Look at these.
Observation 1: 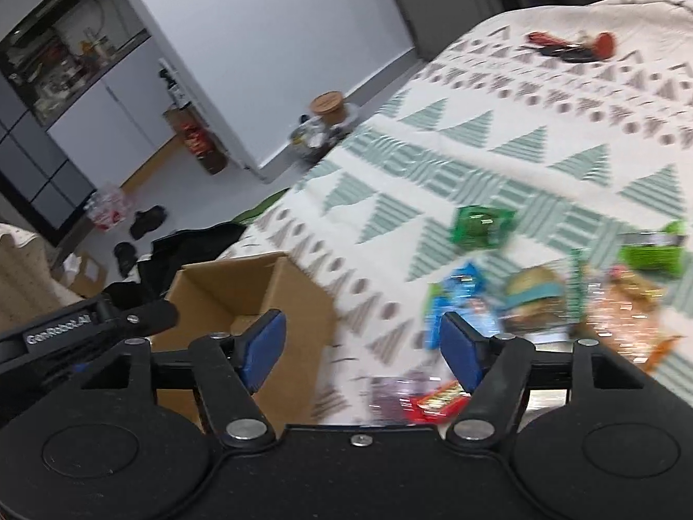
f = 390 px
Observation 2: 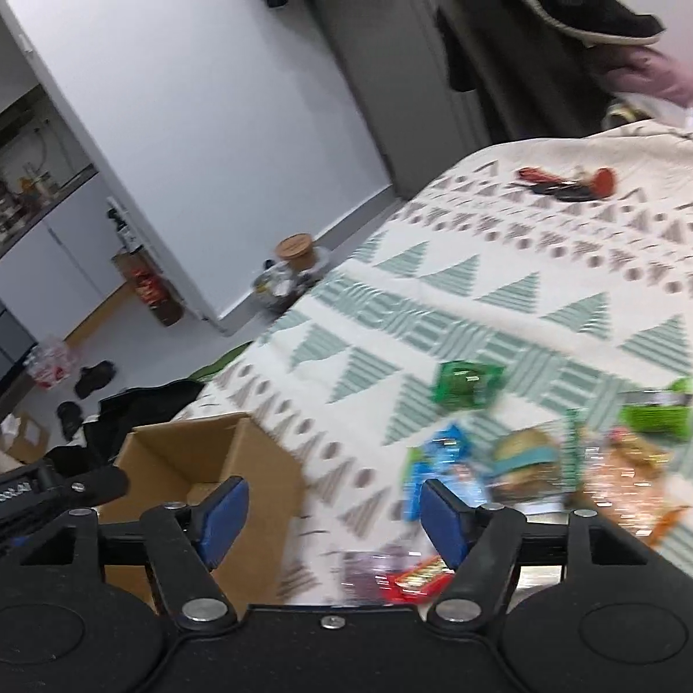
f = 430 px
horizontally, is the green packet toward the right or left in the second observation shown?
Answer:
right
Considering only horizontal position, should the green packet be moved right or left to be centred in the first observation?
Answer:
left
